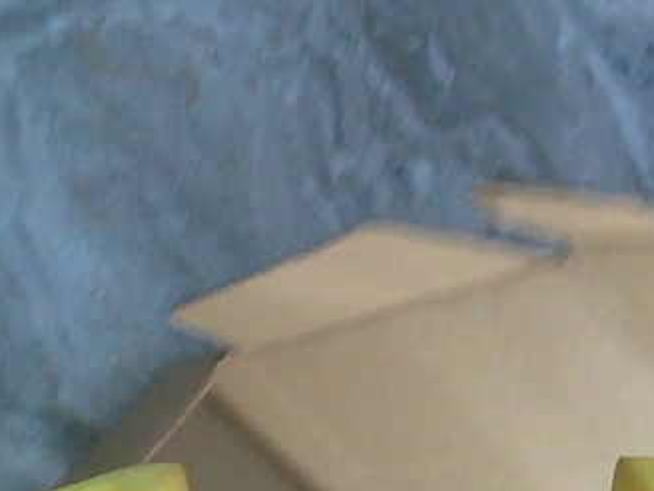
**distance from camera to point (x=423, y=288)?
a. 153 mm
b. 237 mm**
b

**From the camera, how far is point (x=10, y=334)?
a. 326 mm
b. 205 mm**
a

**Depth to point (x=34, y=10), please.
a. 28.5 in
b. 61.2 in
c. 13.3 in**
c

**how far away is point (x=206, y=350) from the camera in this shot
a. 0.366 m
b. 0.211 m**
a

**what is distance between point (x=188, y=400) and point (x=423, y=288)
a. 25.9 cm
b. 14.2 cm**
b

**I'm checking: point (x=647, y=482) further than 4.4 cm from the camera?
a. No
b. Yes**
b

